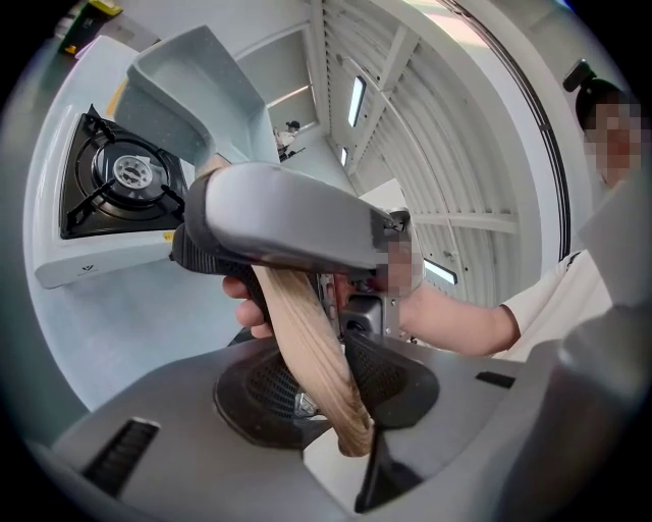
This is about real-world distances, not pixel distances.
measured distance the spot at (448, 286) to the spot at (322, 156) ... 5.13 m
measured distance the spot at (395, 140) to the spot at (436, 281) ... 3.08 m
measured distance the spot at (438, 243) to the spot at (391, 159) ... 1.81 m
